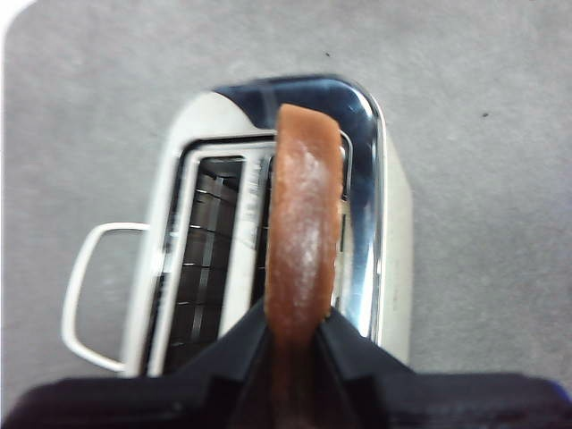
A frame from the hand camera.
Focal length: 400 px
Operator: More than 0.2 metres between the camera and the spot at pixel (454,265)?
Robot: yes
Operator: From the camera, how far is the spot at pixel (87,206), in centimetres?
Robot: 54.9
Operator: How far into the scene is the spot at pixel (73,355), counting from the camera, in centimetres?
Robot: 49.8
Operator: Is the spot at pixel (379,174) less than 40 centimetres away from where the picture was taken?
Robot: yes
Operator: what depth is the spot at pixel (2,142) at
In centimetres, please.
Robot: 65.1
